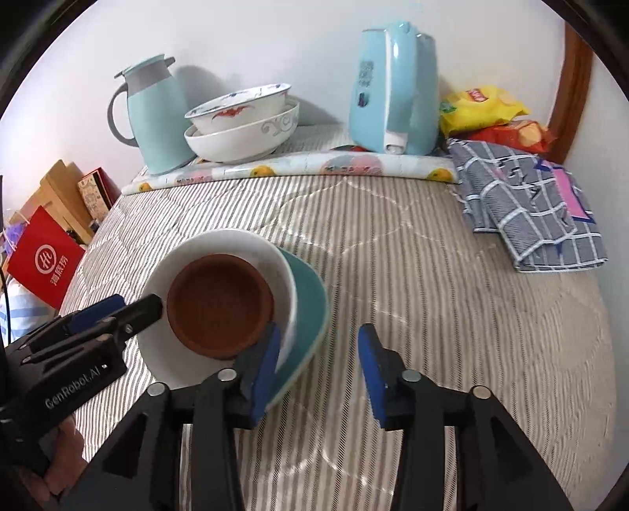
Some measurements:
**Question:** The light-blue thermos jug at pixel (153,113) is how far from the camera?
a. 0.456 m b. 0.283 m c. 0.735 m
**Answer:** b. 0.283 m

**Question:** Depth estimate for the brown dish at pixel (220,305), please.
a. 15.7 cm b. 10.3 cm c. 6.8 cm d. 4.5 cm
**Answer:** a. 15.7 cm

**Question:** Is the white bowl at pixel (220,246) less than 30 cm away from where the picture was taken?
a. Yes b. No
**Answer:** a. Yes

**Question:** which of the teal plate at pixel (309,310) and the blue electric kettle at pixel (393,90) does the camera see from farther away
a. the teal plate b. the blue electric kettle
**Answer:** b. the blue electric kettle

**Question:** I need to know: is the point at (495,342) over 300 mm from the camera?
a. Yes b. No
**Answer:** b. No

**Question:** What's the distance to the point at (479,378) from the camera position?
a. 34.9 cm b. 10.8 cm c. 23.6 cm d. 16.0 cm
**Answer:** d. 16.0 cm

